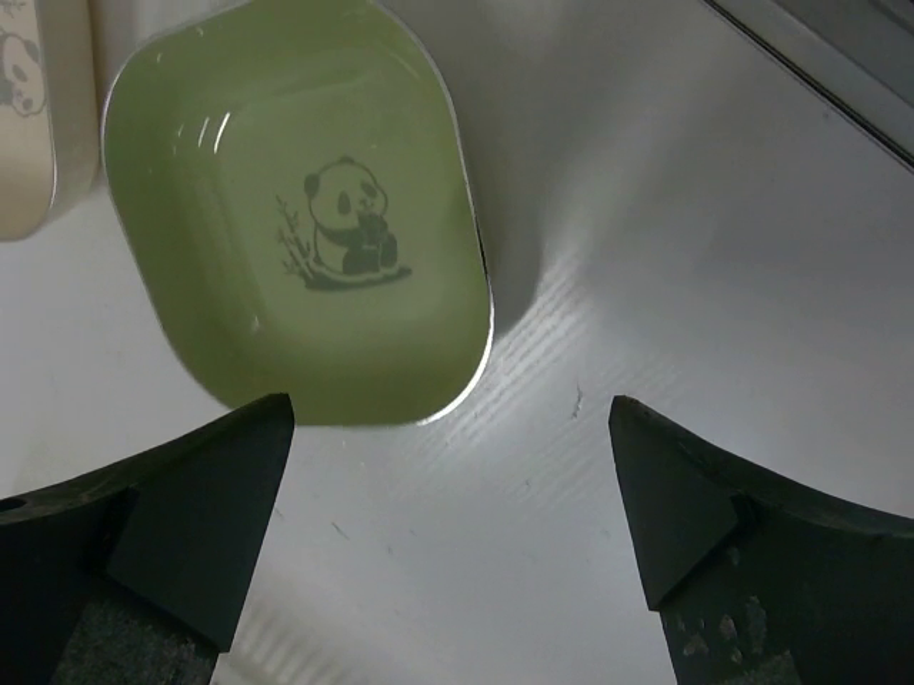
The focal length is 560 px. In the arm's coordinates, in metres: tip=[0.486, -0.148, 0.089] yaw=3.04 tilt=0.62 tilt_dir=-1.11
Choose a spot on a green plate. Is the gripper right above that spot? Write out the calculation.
Green plate: at (283, 160)
Spot straight below the gripper: (522, 329)
Offset right in the picture ~ -0.095 m
Offset up in the picture ~ 0.060 m
Picture right, in the arm's axes = (cos(yaw), sin(yaw)) = (cos(3.04), sin(3.04)) = (-0.995, 0.101)
Picture up, in the arm's axes = (-sin(yaw), cos(yaw)) = (-0.101, -0.995)
Move = offset right * picture right + offset up * picture up = -0.095 * (-0.995, 0.101) + 0.060 * (-0.101, -0.995) = (0.088, -0.069) m
Target = tip + move = (0.486, -0.148) + (0.088, -0.069) = (0.574, -0.217) m
Distance to move = sqrt(0.088**2 + (-0.069)**2) = 0.112 m
Lined up (within 0.02 m)? 0.112 >= 0.02, so no
